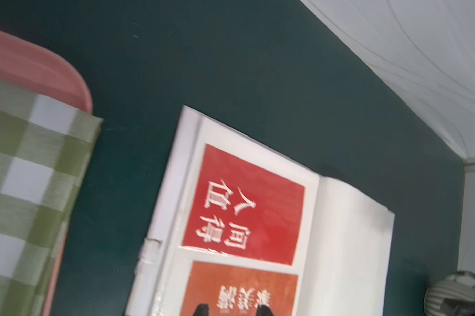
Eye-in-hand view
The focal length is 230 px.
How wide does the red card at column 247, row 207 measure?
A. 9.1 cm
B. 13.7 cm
A. 9.1 cm
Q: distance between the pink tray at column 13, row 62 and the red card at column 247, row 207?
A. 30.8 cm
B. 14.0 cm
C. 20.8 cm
C. 20.8 cm
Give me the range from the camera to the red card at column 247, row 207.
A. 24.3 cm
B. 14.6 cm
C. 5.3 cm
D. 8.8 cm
A. 24.3 cm
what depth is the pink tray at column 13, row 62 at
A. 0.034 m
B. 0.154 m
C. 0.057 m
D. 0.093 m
B. 0.154 m
